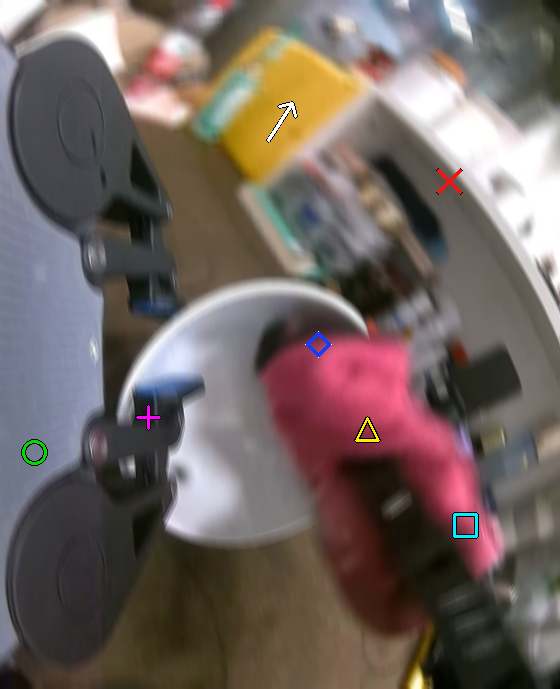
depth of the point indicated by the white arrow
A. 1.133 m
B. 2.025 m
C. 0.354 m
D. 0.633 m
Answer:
C
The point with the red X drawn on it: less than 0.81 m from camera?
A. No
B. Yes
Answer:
B
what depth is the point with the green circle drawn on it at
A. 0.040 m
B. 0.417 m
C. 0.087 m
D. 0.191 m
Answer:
A
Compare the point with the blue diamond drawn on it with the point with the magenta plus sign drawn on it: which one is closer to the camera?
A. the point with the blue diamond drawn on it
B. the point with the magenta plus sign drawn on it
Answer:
B
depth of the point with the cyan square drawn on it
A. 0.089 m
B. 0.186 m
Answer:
A
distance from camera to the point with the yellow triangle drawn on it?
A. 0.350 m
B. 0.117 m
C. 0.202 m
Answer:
B
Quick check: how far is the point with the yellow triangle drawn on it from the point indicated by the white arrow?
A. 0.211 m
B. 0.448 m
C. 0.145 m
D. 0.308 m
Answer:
B
